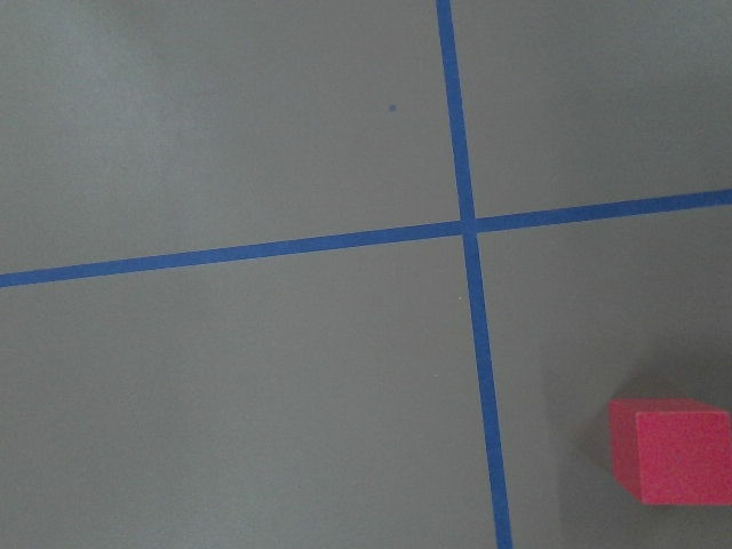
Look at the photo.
Q: Determine the distance from point (544, 514) to point (112, 245).
[A] 0.160 metres
[B] 0.548 metres
[C] 0.241 metres
[D] 0.364 metres
A: [D] 0.364 metres
Q: What depth does the camera see point (112, 245) at?
[A] 0.070 metres
[B] 0.225 metres
[C] 0.404 metres
[D] 0.126 metres
A: [C] 0.404 metres
Q: I want to know how far point (34, 463) is from point (332, 174).
[A] 0.315 metres
[B] 0.505 metres
A: [A] 0.315 metres
Q: how far is it point (73, 81) to point (333, 424)
[A] 0.539 metres
[B] 0.869 metres
[C] 0.334 metres
[D] 1.400 metres
A: [C] 0.334 metres
Q: Check whether the distance from the camera to point (510, 24) exceeds 0.7 metres.
[A] Yes
[B] No
A: [B] No
Q: Along the viewing direction, how far away is point (332, 174)?
[A] 0.383 metres
[B] 0.749 metres
A: [A] 0.383 metres
Q: how far away is point (333, 424) from the camera in this shot
[A] 0.372 metres
[B] 0.202 metres
[C] 0.687 metres
[D] 1.269 metres
A: [A] 0.372 metres
